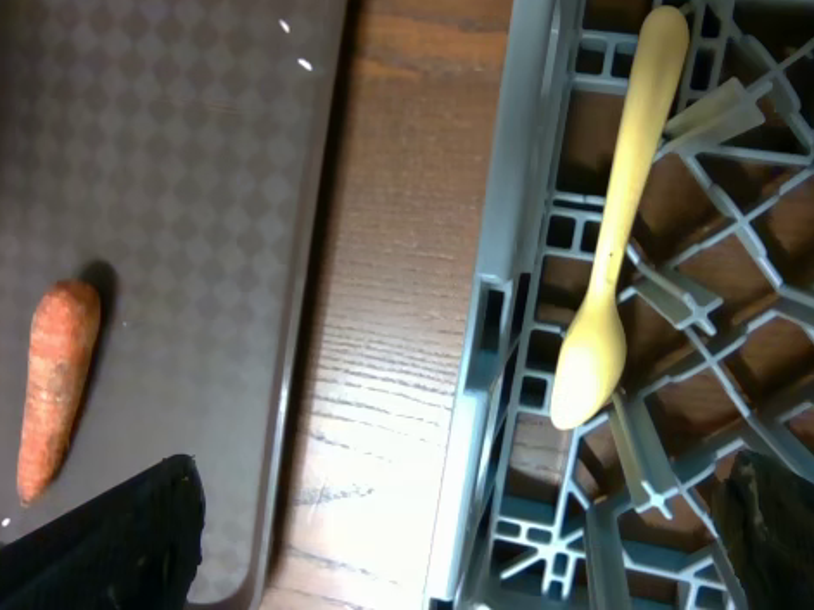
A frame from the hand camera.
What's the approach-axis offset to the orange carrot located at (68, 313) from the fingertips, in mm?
I'd say 158 millimeters.
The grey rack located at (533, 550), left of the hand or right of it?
From what I can see, right.
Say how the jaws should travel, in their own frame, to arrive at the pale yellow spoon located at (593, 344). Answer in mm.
In the gripper's frame, the offset from the fingertips to the pale yellow spoon located at (593, 344) is 52 millimeters right, 32 millimeters down and 111 millimeters forward.
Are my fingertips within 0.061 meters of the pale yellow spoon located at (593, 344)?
No
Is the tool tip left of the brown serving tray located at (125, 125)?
No
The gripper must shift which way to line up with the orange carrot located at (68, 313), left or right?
Hmm, left.
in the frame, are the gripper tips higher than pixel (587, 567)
Yes.
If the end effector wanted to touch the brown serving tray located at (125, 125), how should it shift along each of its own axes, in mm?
It's 156 millimeters left, 36 millimeters up and 200 millimeters forward in the gripper's frame.
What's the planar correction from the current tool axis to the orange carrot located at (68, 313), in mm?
Aligning the claw with the orange carrot located at (68, 313) in gripper coordinates takes 179 millimeters left and 43 millimeters down.
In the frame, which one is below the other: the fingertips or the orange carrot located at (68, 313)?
The fingertips appear below the orange carrot located at (68, 313) in the frame.
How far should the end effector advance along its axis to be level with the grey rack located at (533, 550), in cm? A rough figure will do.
11 centimeters forward.
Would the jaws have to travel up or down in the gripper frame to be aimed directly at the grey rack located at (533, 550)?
For pointing at the grey rack located at (533, 550), the required vertical shift in the gripper's own frame is down.
